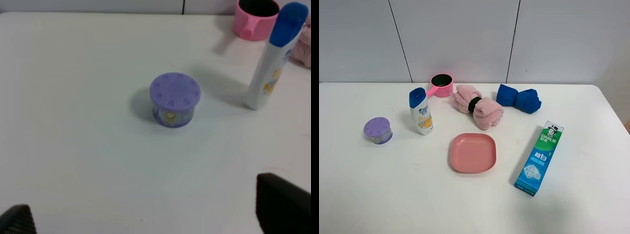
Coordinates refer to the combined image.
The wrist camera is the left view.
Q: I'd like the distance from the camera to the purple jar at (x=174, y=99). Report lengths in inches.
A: 14.9 inches.
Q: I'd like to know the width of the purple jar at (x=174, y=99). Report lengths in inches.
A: That'd be about 3.0 inches.
